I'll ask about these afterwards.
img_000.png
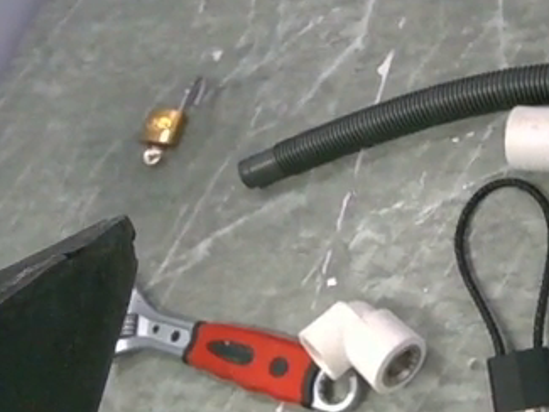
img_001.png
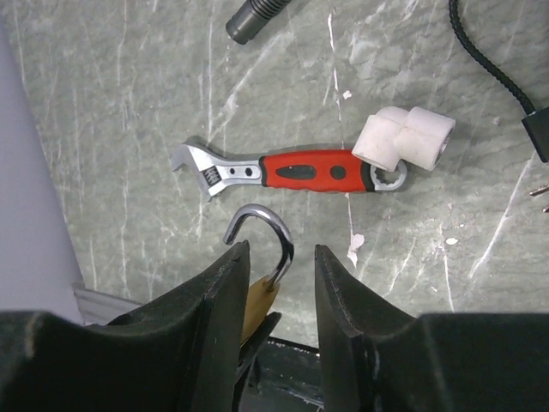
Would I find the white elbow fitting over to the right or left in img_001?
right
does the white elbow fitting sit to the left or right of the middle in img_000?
right
